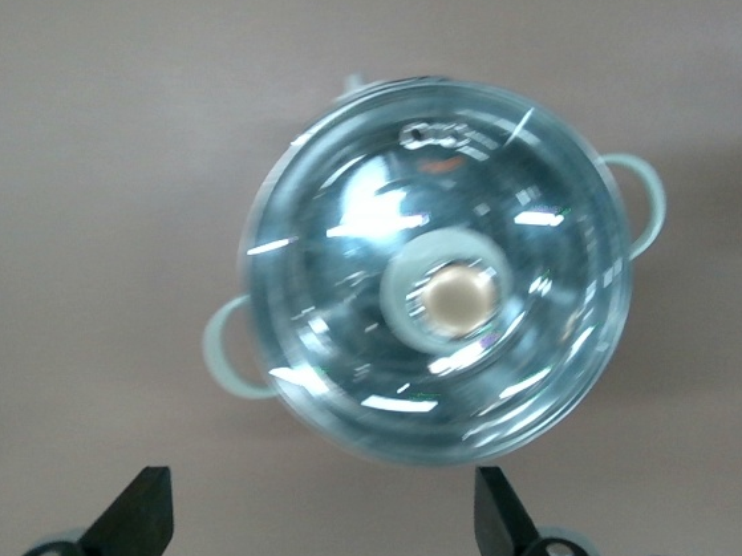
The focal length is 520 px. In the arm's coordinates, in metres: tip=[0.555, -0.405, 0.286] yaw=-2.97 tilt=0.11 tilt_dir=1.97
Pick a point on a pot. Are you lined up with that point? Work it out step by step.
Pot: at (440, 271)
Where the gripper would land: (335, 320)
Gap right in the picture ≈ 0.057 m
Gap up in the picture ≈ 0.047 m
Picture right, in the arm's axes = (cos(yaw), sin(yaw)) = (cos(-2.97), sin(-2.97)) = (-0.985, -0.171)
Picture up, in the arm's axes = (-sin(yaw), cos(yaw)) = (0.171, -0.985)
Move = gap right × picture right + gap up × picture up = 0.057 × (-0.985, -0.171) + 0.047 × (0.171, -0.985) = (-0.048, -0.056) m
Goal = tip + move = (0.555, -0.405) + (-0.048, -0.056) = (0.507, -0.461) m
Distance to move = √((-0.048)² + (-0.056)²) = 0.074 m
Lined up (within 0.02 m)? 0.074 ≥ 0.02, so no
